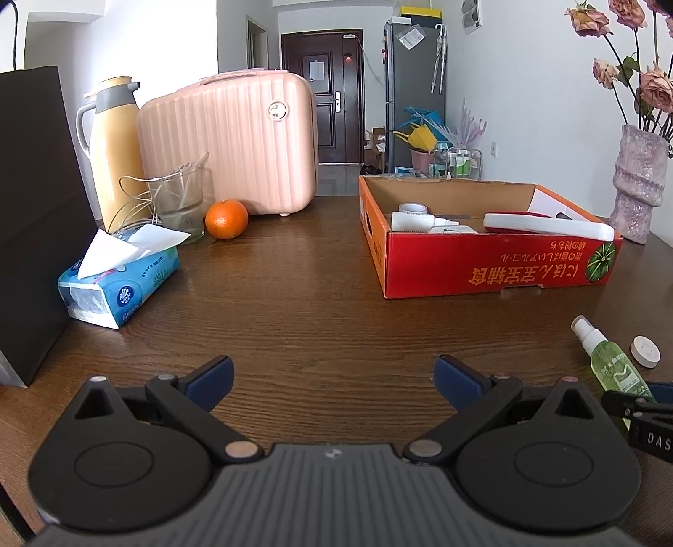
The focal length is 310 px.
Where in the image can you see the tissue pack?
[118, 286]

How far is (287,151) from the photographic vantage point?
0.44 metres

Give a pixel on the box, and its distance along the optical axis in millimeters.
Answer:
(484, 269), 288 millimeters

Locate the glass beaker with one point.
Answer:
(179, 202)

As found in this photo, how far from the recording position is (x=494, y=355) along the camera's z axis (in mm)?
232

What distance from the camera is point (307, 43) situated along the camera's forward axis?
3608mm

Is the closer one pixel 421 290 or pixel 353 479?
pixel 353 479

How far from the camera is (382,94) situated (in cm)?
396.3

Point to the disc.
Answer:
(645,351)

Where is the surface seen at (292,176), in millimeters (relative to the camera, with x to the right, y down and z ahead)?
(-65, -160, 466)

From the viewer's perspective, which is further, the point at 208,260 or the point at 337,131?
the point at 337,131

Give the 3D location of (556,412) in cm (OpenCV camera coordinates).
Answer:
(6.3, 3.8, 6.7)

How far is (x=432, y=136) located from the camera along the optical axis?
2312mm

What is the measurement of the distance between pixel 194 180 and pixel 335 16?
4.62 metres

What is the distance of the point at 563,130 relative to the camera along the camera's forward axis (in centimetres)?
91.0

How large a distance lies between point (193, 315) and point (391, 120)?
9.571ft

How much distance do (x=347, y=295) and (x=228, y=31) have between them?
3.07 meters

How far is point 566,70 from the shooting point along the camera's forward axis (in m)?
0.77

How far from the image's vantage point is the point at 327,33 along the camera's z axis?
3491 mm

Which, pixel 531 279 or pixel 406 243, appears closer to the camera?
pixel 406 243

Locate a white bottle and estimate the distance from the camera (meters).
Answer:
[414,221], 0.425 meters

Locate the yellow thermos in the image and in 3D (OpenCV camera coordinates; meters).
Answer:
[110, 147], at (-0.415, -0.246, 0.435)

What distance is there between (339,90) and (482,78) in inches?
114.75
